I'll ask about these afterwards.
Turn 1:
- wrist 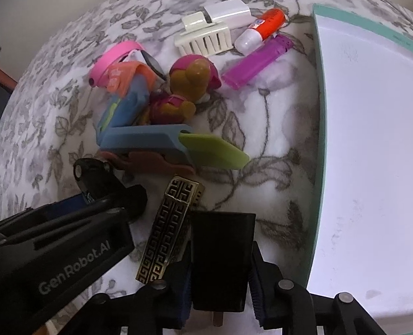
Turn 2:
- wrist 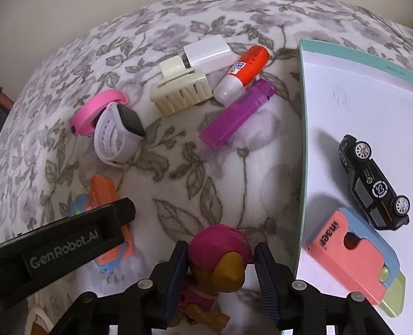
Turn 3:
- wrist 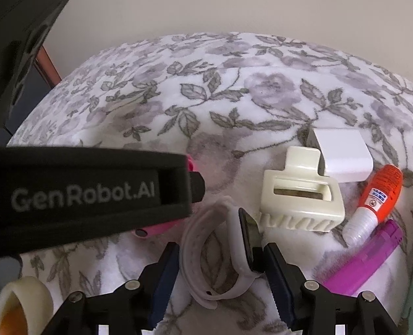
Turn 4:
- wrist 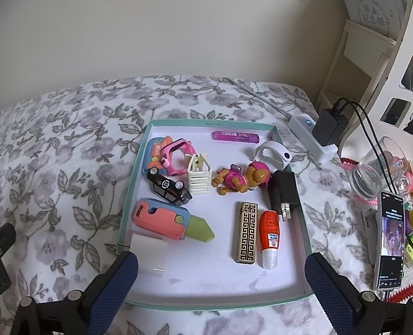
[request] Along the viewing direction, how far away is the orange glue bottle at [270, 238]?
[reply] 0.223 m
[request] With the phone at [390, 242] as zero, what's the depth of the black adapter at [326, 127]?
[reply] 0.111 m
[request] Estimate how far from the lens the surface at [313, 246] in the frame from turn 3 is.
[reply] 0.111 m
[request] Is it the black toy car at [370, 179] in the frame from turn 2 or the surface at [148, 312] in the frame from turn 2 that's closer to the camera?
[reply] the surface at [148, 312] in the frame from turn 2
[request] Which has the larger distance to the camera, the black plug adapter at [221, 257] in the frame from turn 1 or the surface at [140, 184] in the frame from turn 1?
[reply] the surface at [140, 184] in the frame from turn 1
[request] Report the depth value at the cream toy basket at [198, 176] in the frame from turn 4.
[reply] 0.254 m
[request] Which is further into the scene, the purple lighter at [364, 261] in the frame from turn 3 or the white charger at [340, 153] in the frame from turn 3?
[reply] the white charger
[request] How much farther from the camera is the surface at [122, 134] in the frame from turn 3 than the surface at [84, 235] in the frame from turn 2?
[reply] 0.148 m
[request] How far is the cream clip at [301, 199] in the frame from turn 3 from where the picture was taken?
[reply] 0.103 m
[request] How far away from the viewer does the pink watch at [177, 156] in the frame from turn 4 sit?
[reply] 0.330 m
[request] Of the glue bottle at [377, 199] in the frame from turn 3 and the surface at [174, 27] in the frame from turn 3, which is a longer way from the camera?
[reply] the surface at [174, 27] in the frame from turn 3
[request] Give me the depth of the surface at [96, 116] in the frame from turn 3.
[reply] 0.268 m
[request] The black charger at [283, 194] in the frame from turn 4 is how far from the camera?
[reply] 0.246 m
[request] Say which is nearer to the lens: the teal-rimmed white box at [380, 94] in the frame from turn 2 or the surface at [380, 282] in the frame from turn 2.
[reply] the surface at [380, 282] in the frame from turn 2
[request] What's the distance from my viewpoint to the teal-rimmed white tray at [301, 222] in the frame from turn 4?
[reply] 0.236 m
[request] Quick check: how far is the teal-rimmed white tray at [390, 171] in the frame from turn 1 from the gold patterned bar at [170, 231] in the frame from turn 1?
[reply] 0.167 m
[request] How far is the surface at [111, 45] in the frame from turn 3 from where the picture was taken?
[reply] 0.584 m
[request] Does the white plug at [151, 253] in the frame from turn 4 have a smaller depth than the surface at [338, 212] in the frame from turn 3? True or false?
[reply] false
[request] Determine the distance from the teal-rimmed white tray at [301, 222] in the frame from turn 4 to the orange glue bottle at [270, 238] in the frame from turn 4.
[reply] 0.052 m
